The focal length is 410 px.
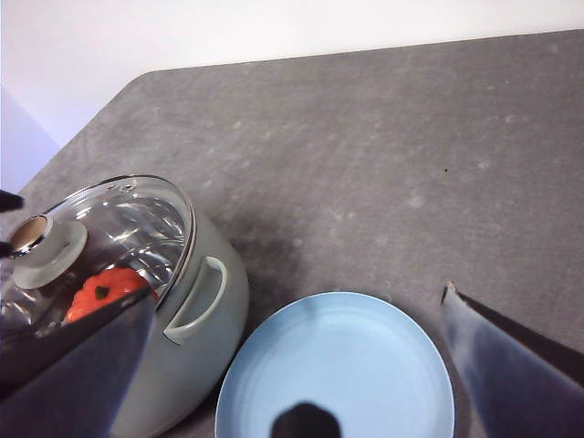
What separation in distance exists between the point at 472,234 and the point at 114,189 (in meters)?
0.377

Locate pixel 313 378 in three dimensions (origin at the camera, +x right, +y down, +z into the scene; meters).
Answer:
(0.013, 0.148, 0.380)

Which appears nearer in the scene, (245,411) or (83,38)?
(245,411)

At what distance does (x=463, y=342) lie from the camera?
116mm

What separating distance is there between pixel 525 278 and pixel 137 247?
0.410 meters

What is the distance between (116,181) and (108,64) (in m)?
0.789

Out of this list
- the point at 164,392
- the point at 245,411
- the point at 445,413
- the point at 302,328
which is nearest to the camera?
the point at 445,413

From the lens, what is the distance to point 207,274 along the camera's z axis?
13.95 inches

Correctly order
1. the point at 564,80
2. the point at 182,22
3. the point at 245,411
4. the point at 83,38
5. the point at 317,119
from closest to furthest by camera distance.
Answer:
1. the point at 245,411
2. the point at 564,80
3. the point at 317,119
4. the point at 182,22
5. the point at 83,38

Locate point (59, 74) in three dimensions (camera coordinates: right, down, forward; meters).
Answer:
(-0.691, -0.414, 1.191)

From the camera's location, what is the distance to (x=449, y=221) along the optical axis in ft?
1.446

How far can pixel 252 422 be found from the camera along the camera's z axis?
370 millimetres

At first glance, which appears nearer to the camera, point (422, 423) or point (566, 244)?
point (422, 423)

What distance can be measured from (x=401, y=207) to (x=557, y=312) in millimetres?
187

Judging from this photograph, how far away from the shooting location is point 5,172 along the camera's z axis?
145.6 centimetres

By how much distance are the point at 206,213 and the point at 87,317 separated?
49.1 cm

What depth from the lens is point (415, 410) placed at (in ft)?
1.094

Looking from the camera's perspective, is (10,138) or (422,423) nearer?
(422,423)

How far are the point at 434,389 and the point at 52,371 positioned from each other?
31.6 centimetres

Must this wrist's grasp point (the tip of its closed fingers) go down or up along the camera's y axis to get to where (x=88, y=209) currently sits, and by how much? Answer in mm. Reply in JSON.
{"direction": "up", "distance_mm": 35}

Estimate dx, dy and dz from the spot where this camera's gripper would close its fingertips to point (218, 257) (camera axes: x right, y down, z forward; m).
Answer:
(-0.075, 0.011, 0.248)

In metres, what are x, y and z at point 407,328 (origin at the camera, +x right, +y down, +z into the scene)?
(0.095, 0.098, 0.363)

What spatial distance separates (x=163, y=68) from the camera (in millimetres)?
1002

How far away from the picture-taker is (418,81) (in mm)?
620

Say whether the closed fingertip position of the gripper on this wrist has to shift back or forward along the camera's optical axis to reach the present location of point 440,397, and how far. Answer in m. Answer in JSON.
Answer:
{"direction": "forward", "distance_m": 0.191}

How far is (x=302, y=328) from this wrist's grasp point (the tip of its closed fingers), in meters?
0.289

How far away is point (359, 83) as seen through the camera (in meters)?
0.673
